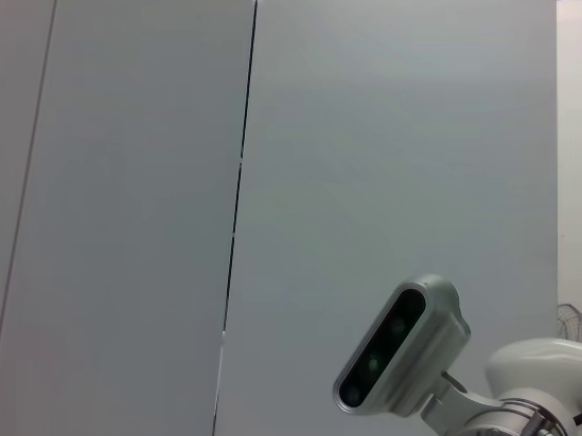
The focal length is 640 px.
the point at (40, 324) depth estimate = 20.2 inches.
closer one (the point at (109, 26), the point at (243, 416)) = The point at (109, 26).
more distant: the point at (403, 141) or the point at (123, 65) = The point at (403, 141).
